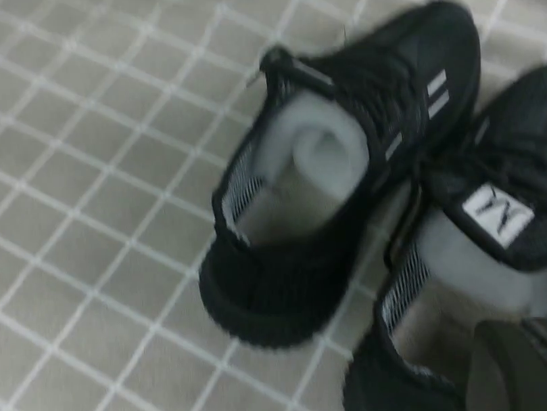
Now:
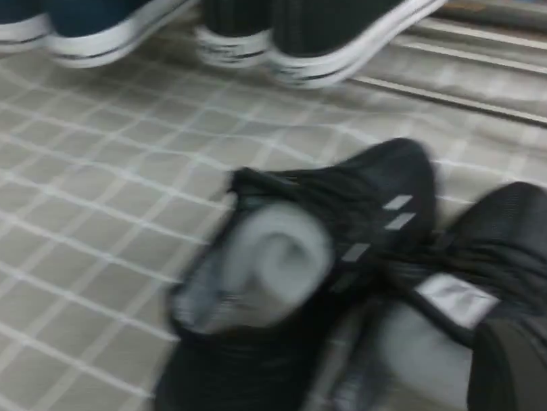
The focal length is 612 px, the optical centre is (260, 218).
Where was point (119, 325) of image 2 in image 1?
[161, 202]
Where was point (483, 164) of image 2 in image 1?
[526, 24]
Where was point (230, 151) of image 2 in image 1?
[254, 2]
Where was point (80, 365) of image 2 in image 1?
[130, 243]
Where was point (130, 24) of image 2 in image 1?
out of view
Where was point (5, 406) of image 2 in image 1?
[65, 278]
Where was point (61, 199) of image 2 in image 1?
[85, 57]
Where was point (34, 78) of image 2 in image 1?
out of view
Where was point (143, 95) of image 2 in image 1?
out of view
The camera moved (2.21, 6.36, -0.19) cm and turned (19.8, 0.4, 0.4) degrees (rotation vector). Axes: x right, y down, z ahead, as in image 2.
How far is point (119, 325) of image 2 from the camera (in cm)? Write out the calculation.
In image 1: (161, 202)
Lens distortion: small
With the camera's turn undone = (161, 202) rotated by (-19.8, -0.4, -0.4) degrees = (152, 421)
Shift in y = 421 - 325 = 96 px
Pixels from centre = 421 - 218 = 203 px
Depth = (focal length × move down - pixels from centre × move ahead) / shift = (612 × 6.36 - 203 × (-0.19)) / 96 = (3892.32 - (-38.57)) / 96 = 3930.89 / 96 = 40.9 cm
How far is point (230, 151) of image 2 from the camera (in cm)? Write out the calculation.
In image 1: (254, 2)
Lens distortion: small
With the camera's turn undone = (254, 2) rotated by (-19.8, -0.4, -0.4) degrees = (249, 222)
Shift in y = 222 - 151 = 71 px
Pixels from centre = 222 - 218 = 4 px
Depth = (focal length × move down - pixels from centre × move ahead) / shift = (612 × 6.36 - 4 × (-0.19)) / 71 = (3892.32 - (-0.76)) / 71 = 3893.08 / 71 = 54.8 cm
